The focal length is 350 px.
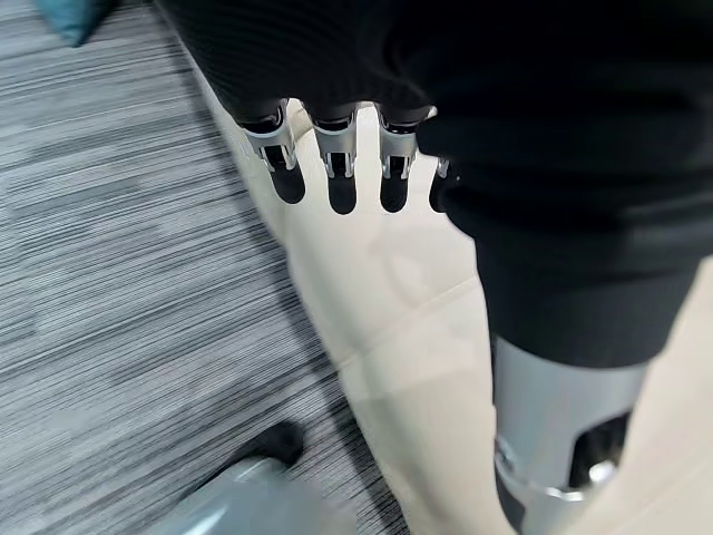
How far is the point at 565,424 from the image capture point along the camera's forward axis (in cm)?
7.2

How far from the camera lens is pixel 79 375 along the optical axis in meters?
0.558

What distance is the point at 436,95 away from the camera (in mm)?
58

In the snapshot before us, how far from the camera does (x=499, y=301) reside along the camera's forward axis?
6.9cm

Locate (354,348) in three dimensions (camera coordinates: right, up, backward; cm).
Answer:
(-1.1, -6.9, -39.5)

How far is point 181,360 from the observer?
0.593m

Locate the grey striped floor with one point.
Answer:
(124, 290)

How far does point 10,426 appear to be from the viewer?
0.515 meters

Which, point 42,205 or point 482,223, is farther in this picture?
point 42,205

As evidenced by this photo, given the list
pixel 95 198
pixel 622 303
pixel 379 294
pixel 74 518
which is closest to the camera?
pixel 622 303

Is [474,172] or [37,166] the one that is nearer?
[474,172]

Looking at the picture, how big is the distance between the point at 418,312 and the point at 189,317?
449 millimetres

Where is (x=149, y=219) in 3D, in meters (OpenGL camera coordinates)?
(-0.408, 0.131, -0.667)

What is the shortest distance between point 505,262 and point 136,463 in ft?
2.167

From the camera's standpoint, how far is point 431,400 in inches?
13.75

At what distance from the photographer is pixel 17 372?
1.770 feet

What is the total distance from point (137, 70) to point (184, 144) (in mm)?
222

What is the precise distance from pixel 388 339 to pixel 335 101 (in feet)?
0.984
